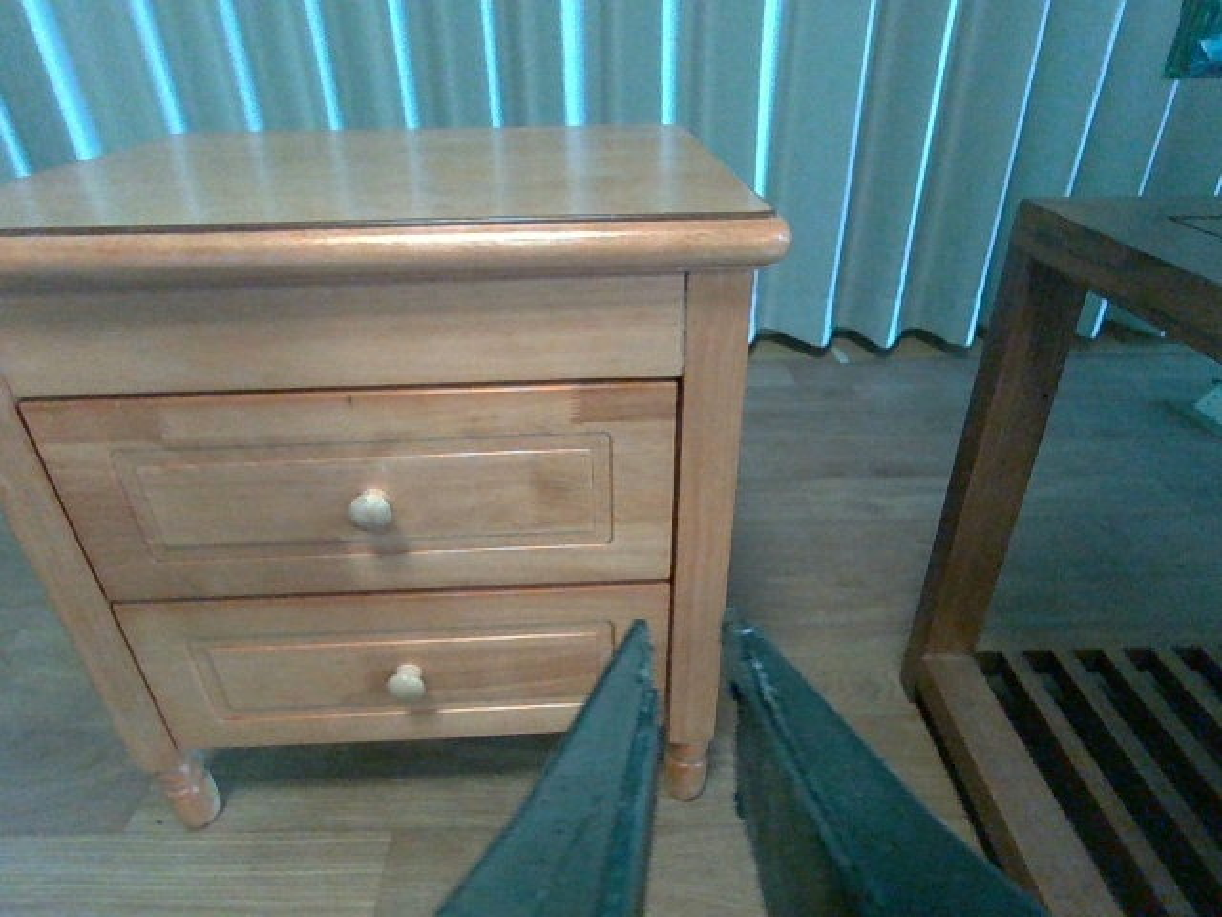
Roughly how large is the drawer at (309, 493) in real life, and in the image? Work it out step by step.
Real size: about 37.0 cm
Endpoints: (64, 501), (673, 482)
Size in the image = sqrt((673 - 64)^2 + (501 - 482)^2) = 609 px
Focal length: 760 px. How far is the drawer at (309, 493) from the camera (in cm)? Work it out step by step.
Depth = focal length * real size / size in the image = 760 * 37.0 / 609 = 46.2 cm
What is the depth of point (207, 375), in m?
0.419
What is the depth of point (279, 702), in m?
0.555
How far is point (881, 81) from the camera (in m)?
1.265
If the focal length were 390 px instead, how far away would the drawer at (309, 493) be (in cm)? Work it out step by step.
Depth = focal length * real size / size in the image = 390 * 37.0 / 609 = 23.7 cm
